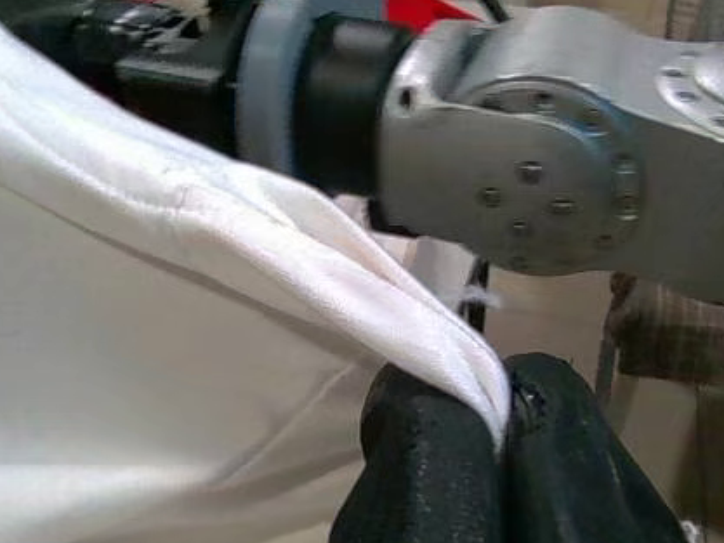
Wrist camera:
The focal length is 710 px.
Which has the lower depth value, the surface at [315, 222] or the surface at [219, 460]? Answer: The surface at [315, 222]
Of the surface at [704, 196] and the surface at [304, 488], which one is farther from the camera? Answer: The surface at [704, 196]
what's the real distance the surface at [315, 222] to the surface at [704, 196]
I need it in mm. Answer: 98 mm
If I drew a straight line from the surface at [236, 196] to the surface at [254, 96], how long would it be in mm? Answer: 83 mm
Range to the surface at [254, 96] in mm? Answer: 170 mm
